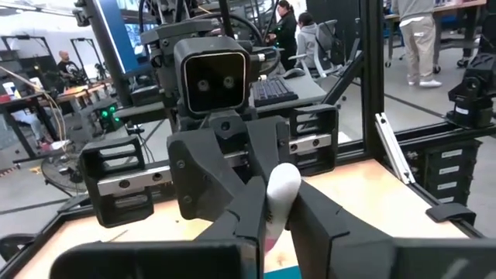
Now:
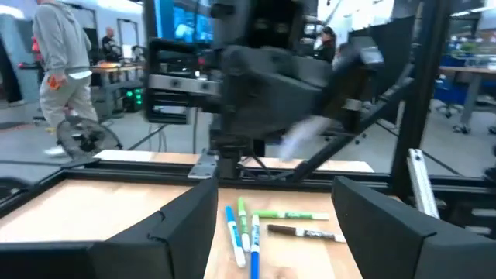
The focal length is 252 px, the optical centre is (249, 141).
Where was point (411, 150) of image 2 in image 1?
[376, 115]
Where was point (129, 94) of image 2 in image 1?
[105, 113]
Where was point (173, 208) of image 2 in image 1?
on the gripper
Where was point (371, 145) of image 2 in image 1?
[353, 106]
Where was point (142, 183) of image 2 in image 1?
hidden
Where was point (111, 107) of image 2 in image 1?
[91, 131]
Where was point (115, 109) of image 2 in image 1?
[94, 133]
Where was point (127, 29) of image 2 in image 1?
[84, 48]
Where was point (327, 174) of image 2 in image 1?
[308, 154]
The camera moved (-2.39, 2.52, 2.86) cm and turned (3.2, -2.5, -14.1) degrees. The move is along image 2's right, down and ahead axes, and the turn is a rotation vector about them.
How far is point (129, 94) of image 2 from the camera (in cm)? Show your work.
In image 1: (105, 113)
Lens distortion: small
Without the rotation = (105, 113) rotated by (-3.2, 2.5, 14.1) degrees = (129, 96)
Parallax in y = 96 - 94 = 2 px, too small to triangulate
Depth by eye ~ 426.8 cm
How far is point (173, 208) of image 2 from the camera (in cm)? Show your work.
In image 1: it moves with the camera, so can't triangulate
Depth by eye ~ 7.7 cm
